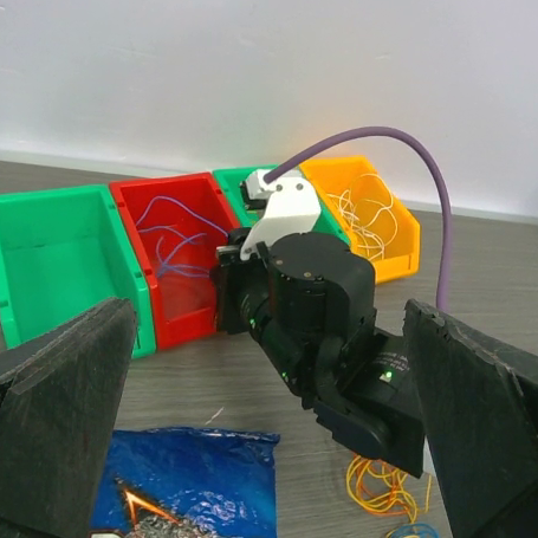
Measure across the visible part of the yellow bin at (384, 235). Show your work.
True size ≈ 18.5 cm
Opposite edges: (336, 158), (409, 275)
Size in pixels = √((409 - 336)² + (275 - 158)²) = 138 px
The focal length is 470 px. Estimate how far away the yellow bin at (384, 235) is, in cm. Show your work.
Distance = focal length · true size / size in pixels = 470 · 18.5 / 138 = 63.0 cm
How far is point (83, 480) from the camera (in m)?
0.109
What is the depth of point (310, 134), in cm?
65.9
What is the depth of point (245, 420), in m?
0.455
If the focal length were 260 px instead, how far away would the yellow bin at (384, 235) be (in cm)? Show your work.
Distance = focal length · true size / size in pixels = 260 · 18.5 / 138 = 34.9 cm
